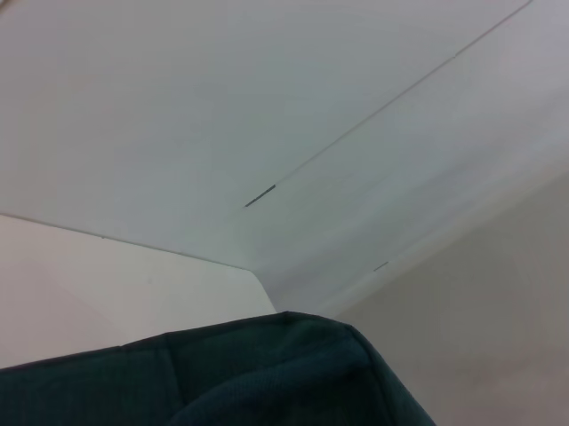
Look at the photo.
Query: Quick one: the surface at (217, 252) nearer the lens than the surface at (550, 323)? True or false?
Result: True
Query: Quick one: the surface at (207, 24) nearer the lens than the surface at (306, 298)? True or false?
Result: True
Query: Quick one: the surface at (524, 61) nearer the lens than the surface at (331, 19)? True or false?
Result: False
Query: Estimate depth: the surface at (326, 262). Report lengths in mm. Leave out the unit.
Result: 1013
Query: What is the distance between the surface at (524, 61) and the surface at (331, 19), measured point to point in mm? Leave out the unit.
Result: 351
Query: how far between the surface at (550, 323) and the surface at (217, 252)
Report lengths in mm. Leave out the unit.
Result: 1134
